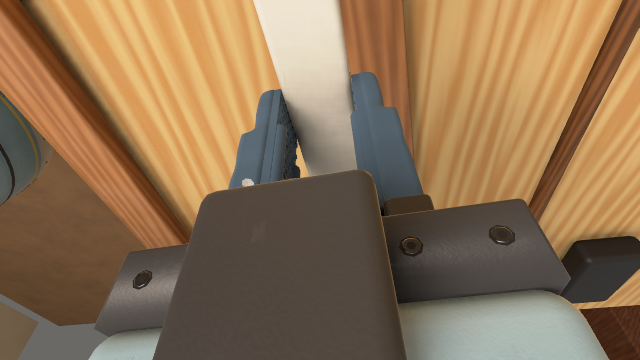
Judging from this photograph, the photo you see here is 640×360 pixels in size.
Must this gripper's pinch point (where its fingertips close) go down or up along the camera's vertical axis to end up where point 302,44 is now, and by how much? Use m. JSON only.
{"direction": "up", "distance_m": 0.018}

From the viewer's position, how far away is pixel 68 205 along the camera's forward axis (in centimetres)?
170.0

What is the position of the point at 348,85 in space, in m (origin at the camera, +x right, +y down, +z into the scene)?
(0.012, -0.040, 0.140)

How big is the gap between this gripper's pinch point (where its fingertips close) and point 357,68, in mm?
215

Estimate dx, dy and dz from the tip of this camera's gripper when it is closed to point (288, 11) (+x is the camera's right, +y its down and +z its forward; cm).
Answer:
(-1.2, -2.6, -3.7)

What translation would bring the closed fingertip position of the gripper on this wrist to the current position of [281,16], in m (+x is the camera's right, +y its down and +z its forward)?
(-0.015, -0.025, -0.036)

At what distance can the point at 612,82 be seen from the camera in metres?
0.385

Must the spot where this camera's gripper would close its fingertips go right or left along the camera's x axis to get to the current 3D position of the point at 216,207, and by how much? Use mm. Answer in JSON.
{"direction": "left", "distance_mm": 19}

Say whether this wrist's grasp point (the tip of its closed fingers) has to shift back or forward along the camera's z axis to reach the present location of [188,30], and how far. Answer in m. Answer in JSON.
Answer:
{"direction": "forward", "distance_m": 0.182}

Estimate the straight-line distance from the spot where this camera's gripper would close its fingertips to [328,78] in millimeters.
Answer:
20

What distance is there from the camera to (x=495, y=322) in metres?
0.055

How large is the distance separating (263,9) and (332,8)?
0.024 metres

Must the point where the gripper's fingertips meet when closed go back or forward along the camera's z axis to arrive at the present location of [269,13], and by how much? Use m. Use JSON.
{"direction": "back", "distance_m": 0.036}

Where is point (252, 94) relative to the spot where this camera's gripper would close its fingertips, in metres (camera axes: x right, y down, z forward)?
(-0.080, -0.067, 0.235)

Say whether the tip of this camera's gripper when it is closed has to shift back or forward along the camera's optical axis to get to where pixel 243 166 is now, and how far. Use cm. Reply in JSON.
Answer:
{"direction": "back", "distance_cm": 4.1}

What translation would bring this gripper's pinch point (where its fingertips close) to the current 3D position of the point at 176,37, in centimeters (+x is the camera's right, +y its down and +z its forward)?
(-14.9, -11.3, 18.7)

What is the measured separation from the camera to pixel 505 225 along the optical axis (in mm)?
67

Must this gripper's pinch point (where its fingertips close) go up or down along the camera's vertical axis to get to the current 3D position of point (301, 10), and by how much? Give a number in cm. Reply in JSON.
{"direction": "up", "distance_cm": 2.6}
